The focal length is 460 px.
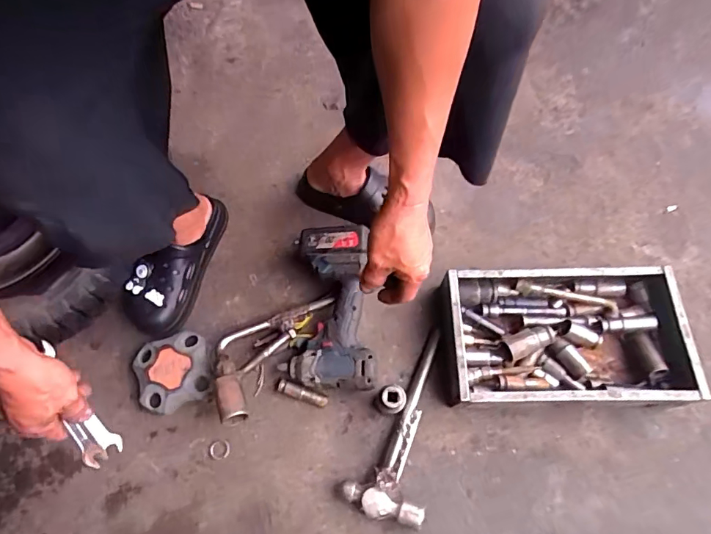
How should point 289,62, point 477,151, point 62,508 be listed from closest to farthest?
point 477,151, point 62,508, point 289,62

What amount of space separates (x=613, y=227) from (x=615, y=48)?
50.0 centimetres

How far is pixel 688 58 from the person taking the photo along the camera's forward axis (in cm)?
107.2

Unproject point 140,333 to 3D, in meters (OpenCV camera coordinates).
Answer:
(-0.350, 0.108, 0.744)

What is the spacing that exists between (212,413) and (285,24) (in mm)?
803

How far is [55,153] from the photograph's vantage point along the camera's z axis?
381 mm

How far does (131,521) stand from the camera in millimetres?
643

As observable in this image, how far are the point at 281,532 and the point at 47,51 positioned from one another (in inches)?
24.68

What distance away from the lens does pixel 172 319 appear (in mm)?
713

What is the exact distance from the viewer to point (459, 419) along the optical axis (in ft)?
2.331

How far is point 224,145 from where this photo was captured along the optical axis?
889 mm

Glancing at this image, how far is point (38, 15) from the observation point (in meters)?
0.354

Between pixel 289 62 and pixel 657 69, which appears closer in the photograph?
pixel 289 62

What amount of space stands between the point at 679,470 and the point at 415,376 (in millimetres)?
414

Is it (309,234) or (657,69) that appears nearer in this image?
(309,234)

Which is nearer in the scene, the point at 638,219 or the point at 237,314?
the point at 237,314

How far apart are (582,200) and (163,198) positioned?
28.82 inches

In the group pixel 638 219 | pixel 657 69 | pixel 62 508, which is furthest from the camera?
pixel 657 69

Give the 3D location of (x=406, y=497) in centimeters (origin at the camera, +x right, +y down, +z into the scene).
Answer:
(7.3, 33.2, 66.0)

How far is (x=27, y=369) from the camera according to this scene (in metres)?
0.407

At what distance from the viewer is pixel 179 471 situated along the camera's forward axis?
664 mm

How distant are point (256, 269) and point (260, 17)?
577 millimetres

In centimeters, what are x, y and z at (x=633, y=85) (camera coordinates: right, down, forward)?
(61.0, -39.7, 104.1)
